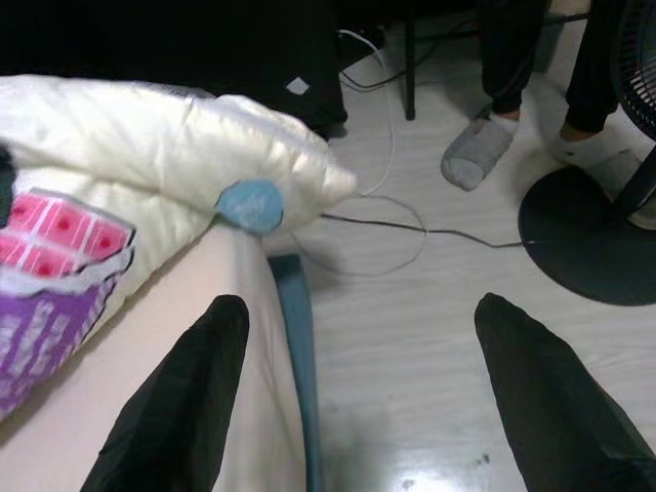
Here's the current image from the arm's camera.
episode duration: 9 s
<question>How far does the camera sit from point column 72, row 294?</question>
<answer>about 29.6 cm</answer>
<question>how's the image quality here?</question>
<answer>It's a bit soft and grainy, with a bright glare spot on the floor near the bottom.</answer>
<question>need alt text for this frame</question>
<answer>A gripper's dark fingers over a pale floor, with a bed and patterned quilt on the left and a person's feet near a fan on the right.</answer>
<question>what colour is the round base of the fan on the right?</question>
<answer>black</answer>
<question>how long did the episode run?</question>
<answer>The episode ran for 9 s.</answer>
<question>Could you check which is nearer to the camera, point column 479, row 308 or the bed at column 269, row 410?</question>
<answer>point column 479, row 308</answer>
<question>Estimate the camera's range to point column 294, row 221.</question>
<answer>about 44.9 cm</answer>
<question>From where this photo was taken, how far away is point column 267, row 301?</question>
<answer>about 43.1 cm</answer>
